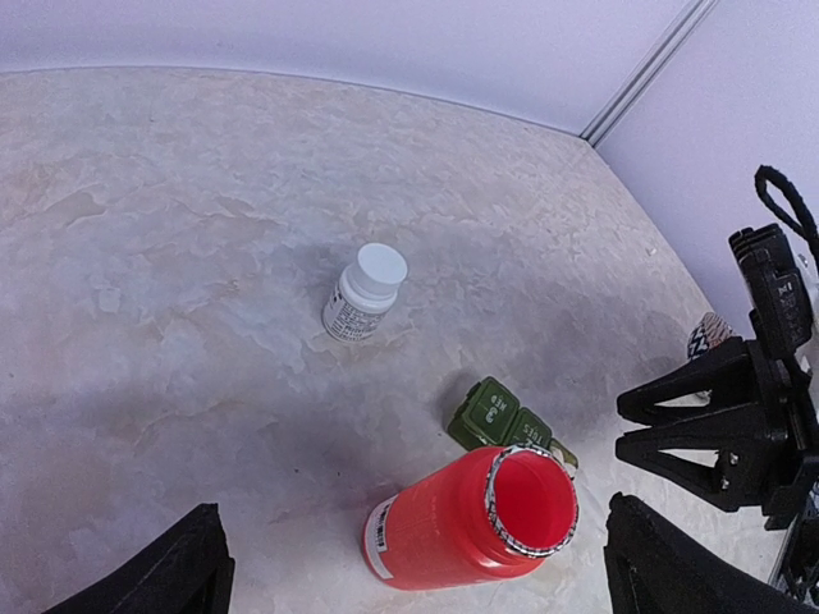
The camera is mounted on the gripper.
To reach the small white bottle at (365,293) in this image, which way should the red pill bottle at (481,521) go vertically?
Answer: Up.
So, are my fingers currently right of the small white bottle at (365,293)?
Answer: Yes.
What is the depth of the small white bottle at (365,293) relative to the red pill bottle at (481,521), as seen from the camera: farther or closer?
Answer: Farther.
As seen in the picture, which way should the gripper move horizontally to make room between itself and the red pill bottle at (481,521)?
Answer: Left.
